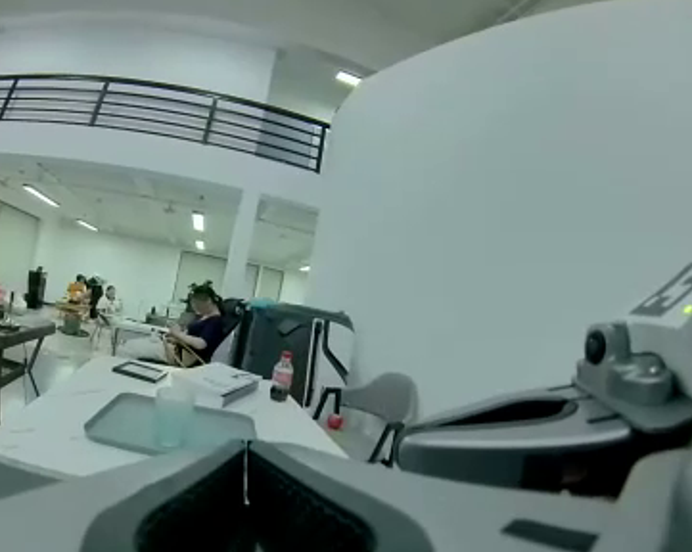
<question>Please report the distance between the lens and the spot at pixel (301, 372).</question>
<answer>~172.2 cm.</answer>
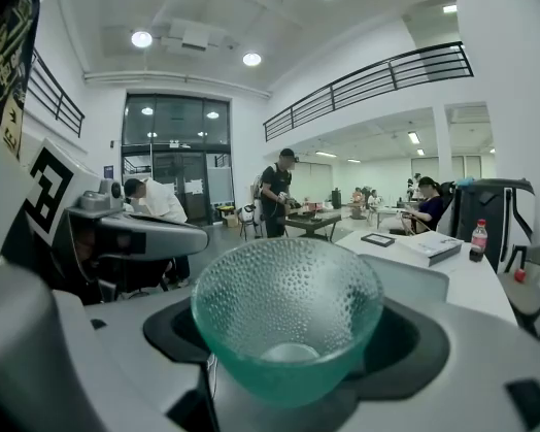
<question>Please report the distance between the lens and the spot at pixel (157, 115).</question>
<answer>~386.5 cm.</answer>
